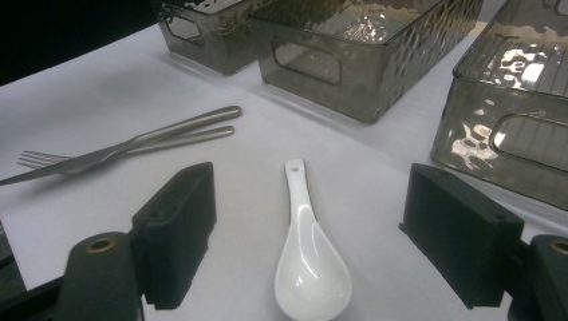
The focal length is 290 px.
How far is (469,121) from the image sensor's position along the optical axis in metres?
0.190

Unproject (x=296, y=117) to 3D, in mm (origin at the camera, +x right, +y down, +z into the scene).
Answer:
(13, -44, 293)

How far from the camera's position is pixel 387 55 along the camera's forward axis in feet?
0.749

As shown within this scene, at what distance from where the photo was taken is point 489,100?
173mm

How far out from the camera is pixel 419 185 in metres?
0.092

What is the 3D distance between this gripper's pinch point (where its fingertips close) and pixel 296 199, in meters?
0.098

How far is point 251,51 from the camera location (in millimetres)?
372

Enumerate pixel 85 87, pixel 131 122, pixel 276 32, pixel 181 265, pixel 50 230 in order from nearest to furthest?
pixel 181 265 < pixel 50 230 < pixel 276 32 < pixel 131 122 < pixel 85 87

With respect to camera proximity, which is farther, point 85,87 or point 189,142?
point 85,87

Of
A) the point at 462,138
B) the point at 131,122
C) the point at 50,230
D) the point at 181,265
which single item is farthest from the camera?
the point at 131,122

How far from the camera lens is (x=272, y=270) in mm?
186

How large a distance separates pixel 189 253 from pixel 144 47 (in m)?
0.483

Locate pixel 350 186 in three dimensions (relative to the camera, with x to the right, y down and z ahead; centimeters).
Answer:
(5.2, 2.0, 22.5)

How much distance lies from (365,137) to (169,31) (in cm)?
31.0

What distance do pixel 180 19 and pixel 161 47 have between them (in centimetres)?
11.2

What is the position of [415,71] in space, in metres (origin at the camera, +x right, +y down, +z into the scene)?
(0.132, -0.089, 0.289)

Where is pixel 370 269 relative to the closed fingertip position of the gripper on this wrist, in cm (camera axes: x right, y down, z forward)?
(4.5, 6.1, 6.7)

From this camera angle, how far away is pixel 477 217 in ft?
0.228

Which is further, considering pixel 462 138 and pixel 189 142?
pixel 189 142

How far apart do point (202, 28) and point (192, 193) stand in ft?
1.029

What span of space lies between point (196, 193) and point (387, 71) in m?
0.213

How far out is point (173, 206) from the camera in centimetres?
7.1

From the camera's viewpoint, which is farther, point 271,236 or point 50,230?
point 50,230

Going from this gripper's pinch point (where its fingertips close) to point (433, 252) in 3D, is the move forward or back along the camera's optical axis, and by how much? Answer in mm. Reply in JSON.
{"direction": "back", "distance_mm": 27}

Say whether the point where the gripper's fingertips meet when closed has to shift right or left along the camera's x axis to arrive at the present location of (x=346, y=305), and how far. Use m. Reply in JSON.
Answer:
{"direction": "right", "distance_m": 0.025}

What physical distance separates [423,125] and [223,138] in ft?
0.616

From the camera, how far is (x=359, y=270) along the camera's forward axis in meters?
0.180
